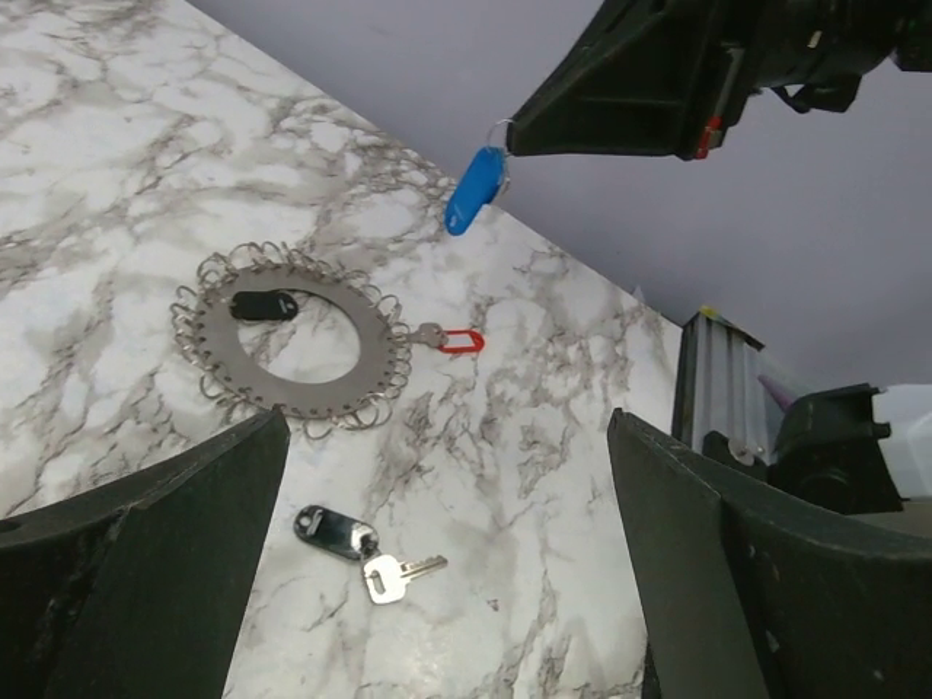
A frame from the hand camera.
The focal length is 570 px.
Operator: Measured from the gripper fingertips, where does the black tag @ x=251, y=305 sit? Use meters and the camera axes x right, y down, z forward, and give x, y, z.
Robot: (-0.144, -0.054, 0.243)
